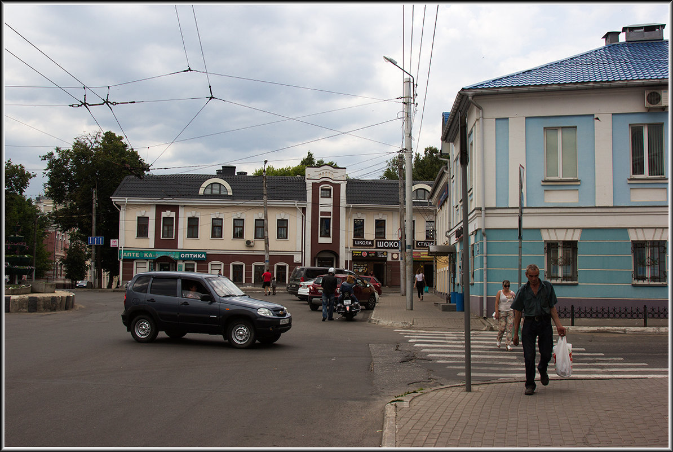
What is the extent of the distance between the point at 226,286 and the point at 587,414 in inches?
373

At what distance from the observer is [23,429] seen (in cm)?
658

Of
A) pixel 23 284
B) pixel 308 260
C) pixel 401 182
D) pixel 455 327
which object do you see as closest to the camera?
pixel 455 327

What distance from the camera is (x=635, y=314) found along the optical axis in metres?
19.8

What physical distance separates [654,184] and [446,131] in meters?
10.2

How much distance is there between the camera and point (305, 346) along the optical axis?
45.3 ft

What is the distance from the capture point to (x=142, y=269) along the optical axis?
50188mm

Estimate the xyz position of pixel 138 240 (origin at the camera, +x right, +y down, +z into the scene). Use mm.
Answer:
(-17233, 1275, 50469)

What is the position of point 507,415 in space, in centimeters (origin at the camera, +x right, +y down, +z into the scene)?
(198, 220, 673)

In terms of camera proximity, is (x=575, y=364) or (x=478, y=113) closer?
(x=575, y=364)

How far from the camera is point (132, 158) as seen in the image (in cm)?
5784

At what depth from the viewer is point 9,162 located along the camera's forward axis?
59.2 meters

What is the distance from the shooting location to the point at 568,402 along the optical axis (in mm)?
7316

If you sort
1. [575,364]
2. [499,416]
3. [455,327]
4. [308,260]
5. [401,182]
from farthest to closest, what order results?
[308,260] > [401,182] > [455,327] > [575,364] > [499,416]

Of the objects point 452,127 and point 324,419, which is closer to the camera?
point 324,419

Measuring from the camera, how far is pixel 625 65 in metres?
22.0

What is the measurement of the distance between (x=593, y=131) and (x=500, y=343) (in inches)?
413

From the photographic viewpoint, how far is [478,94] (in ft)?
68.7

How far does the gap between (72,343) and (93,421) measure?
7.33m

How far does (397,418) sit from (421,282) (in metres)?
27.7

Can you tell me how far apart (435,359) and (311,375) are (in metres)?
3.30

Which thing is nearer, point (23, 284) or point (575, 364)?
point (575, 364)

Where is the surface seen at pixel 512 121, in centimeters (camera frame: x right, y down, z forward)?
(635, -377, 2098)
